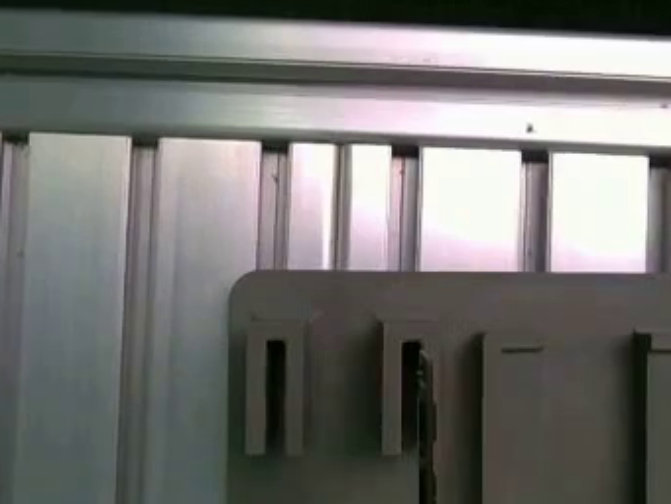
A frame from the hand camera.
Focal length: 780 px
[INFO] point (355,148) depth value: 9 inches
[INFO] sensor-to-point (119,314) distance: 9 inches
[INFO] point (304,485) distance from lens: 9 inches
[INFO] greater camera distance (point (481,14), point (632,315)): point (481,14)
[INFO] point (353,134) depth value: 9 inches
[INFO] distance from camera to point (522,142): 9 inches
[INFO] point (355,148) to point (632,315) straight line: 4 inches
